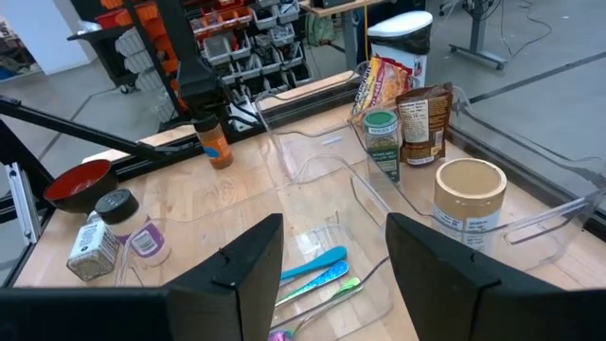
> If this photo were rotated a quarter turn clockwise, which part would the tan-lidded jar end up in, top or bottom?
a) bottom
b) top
a)
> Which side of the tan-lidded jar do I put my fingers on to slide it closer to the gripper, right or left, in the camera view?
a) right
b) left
a)
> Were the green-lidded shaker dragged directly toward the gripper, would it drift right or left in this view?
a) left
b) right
a)
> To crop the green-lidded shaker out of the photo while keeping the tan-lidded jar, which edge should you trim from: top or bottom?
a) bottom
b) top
b)
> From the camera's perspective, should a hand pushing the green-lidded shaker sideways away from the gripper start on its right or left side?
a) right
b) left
b)
